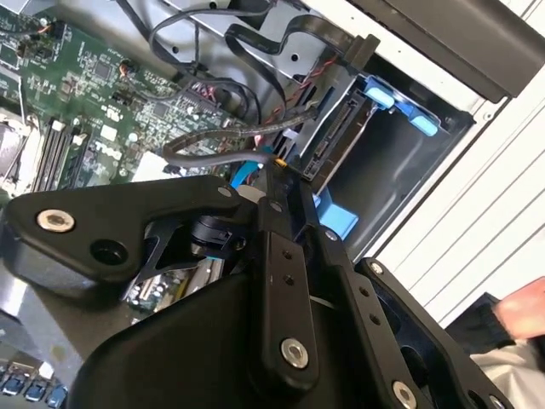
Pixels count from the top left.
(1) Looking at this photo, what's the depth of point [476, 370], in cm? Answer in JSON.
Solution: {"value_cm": 9.0}
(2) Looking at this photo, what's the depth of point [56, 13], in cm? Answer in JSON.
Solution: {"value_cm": 29.1}
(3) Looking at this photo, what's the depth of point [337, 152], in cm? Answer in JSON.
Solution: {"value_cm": 20.3}
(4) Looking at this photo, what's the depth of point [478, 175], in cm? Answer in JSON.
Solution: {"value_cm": 36.8}
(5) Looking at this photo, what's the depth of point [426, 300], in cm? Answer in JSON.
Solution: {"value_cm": 45.1}
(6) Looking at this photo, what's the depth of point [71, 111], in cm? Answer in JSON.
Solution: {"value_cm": 31.9}
